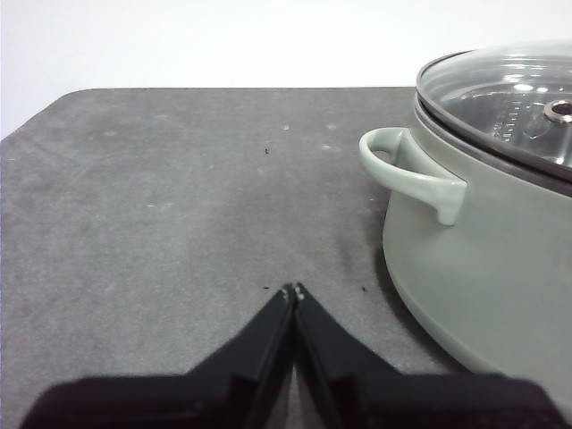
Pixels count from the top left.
<question>Work out how far the spot at [353, 279] is from the camera's viewpoint.
Options: 18 cm | 54 cm | 94 cm | 31 cm</question>
<answer>31 cm</answer>
<question>I'd like the distance from the camera to the spot at [388, 56].
Options: 48 cm | 72 cm</question>
<answer>72 cm</answer>
<question>What is the depth value of the spot at [376, 32]?
Options: 70 cm | 42 cm | 117 cm</question>
<answer>70 cm</answer>
<question>Say whether the spot at [24, 104] is located less than 30 cm from the camera that shot this.
Options: No | Yes</question>
<answer>No</answer>
<question>distance the spot at [24, 104] and the spot at [388, 56]
Options: 100 cm | 66 cm</question>
<answer>66 cm</answer>
<question>Estimate how far from the lens the spot at [441, 270] is.
Options: 12 cm | 22 cm</question>
<answer>22 cm</answer>
<question>Depth of the spot at [209, 214] from the viewer?
Options: 101 cm | 38 cm | 165 cm | 62 cm</question>
<answer>38 cm</answer>
<question>what's the real distance the spot at [441, 270] to the spot at [209, 214]
Options: 12 cm | 7 cm | 23 cm | 4 cm</question>
<answer>23 cm</answer>
